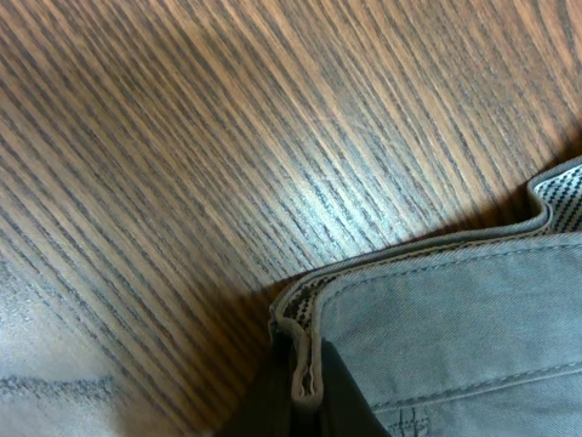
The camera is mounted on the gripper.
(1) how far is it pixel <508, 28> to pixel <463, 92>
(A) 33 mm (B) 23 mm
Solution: B
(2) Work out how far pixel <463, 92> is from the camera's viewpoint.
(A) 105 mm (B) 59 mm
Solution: A
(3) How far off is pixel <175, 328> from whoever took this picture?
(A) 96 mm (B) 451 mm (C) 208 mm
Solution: A
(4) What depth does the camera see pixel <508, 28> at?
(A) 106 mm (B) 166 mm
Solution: A
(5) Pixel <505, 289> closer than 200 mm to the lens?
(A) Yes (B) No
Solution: A
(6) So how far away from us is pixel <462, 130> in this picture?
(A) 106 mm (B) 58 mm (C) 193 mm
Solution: A
